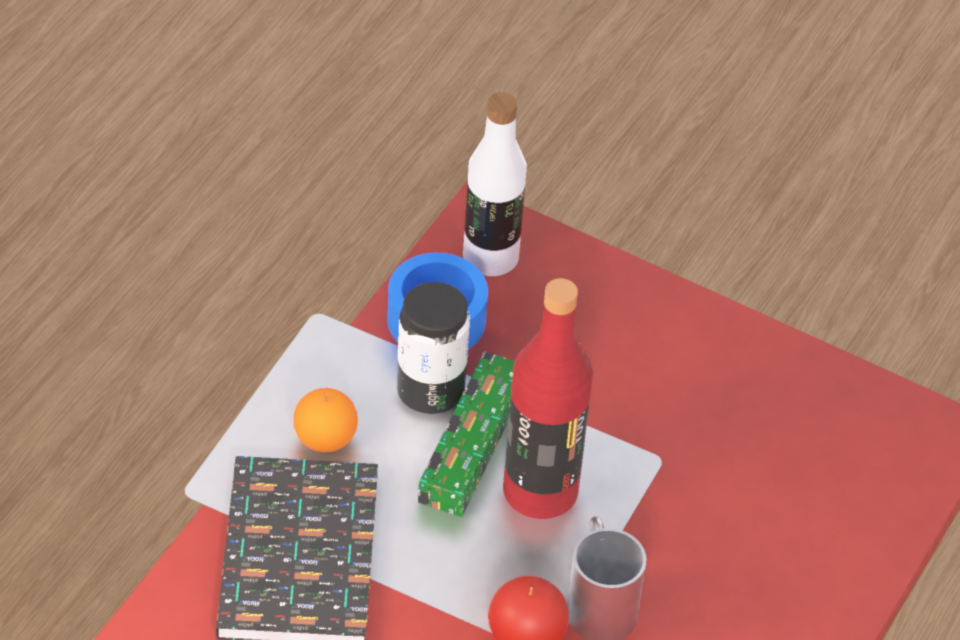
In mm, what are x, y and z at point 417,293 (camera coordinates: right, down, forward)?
(-62, -26, 2910)

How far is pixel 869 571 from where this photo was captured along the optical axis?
2.882m

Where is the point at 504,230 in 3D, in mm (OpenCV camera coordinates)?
(26, -94, 3059)

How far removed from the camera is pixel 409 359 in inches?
115.16

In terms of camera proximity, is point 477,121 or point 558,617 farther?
point 477,121

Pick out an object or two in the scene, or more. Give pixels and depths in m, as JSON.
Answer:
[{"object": "bottle", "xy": [495, 192], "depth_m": 3.012}, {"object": "jar", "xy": [433, 347], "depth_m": 2.897}]

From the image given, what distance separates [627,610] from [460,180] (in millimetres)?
1726

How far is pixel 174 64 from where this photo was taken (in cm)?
455.9

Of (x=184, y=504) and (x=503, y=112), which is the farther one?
(x=184, y=504)

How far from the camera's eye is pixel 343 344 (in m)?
3.039

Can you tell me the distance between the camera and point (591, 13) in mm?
4679

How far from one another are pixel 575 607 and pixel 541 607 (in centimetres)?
5.3

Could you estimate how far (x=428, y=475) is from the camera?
288.7 cm

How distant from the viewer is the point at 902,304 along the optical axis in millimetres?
4306

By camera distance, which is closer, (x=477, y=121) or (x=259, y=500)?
(x=259, y=500)

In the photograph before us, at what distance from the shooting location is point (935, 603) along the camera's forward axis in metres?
3.958

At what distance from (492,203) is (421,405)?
0.744ft

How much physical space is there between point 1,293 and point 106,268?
0.515 feet
